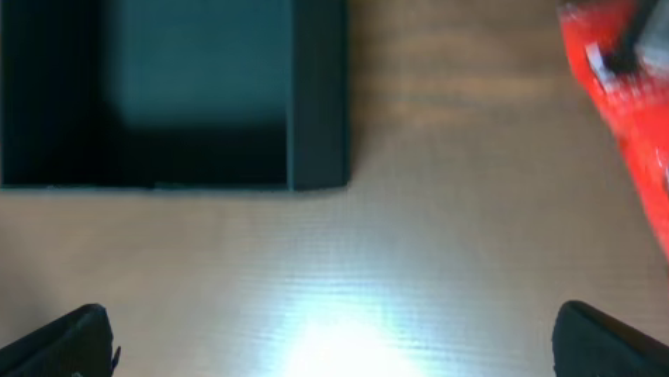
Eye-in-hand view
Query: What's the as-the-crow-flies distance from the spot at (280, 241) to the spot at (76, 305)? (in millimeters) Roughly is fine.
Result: Approximately 188 mm.
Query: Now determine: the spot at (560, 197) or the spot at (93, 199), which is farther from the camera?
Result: The spot at (93, 199).
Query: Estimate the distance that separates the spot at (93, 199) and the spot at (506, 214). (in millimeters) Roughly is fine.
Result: Approximately 296 mm.
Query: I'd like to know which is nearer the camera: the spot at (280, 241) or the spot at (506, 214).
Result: The spot at (506, 214).
